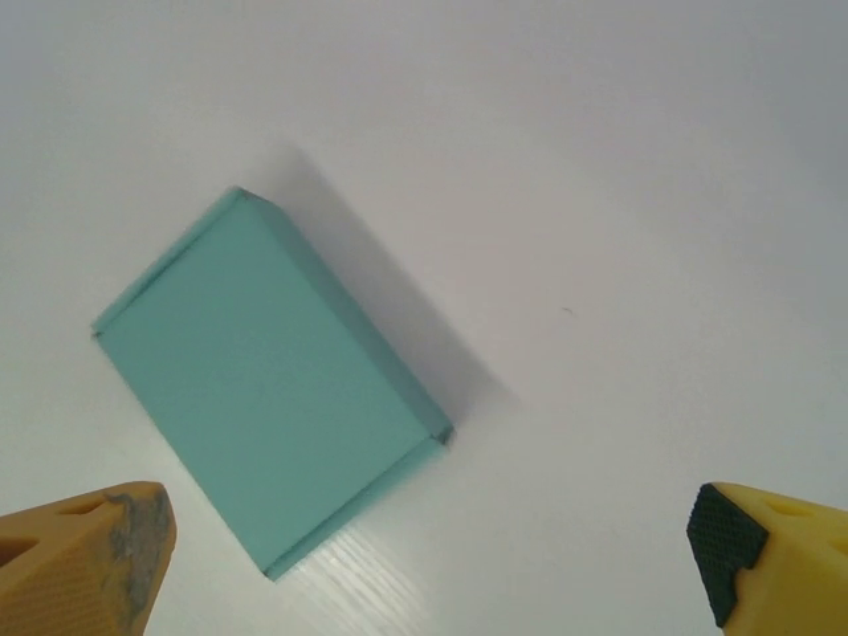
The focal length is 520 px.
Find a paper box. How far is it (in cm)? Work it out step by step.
Position in the image: (265, 384)
Edge pixels: (164, 254), (362, 504)
Size in the image = √((362 − 164)² + (504 − 254)²) = 319 px
Physical size ≈ 14.6 cm
Distance = focal length × physical size / size in the image = 520 × 14.6 / 319 = 23.8 cm
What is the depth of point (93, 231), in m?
0.299
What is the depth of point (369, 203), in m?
0.268
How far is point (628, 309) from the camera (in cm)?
24.4
